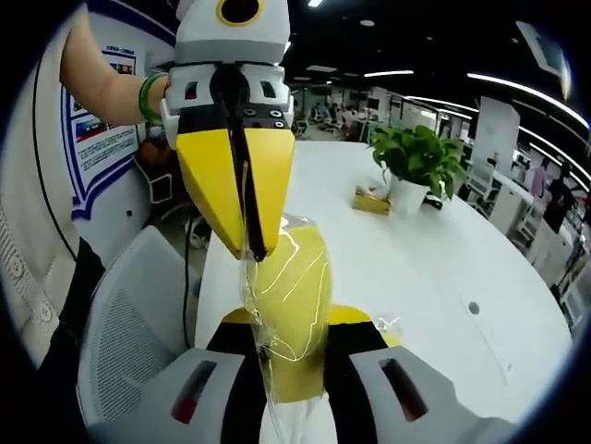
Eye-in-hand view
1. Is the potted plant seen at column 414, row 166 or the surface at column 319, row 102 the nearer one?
The potted plant seen at column 414, row 166.
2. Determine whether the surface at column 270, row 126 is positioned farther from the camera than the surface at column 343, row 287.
No.
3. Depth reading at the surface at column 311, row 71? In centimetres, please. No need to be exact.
444 cm.
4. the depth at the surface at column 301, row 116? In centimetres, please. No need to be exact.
520 cm.
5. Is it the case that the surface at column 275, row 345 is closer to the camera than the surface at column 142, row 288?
Yes.
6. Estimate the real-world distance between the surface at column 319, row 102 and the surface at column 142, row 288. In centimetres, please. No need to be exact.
594 cm.
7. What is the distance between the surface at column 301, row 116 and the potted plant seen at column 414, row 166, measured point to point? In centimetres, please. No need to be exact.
554 cm.
